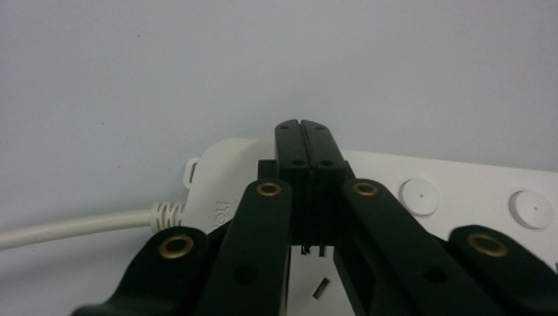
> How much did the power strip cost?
Can't tell from the photo.
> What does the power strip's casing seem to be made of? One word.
Plastic.
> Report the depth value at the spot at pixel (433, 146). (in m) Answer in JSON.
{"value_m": 0.154}
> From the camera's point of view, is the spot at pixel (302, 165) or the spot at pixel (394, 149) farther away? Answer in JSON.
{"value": "spot at pixel (394, 149)"}
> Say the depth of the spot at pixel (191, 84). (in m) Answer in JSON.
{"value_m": 0.170}
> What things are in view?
A black gripper, a white power strip with round buttons, and a white cable on a pale surface.
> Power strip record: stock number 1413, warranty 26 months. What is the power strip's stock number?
The power strip's stock number is 1413.
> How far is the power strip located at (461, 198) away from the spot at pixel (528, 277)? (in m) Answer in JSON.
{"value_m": 0.071}
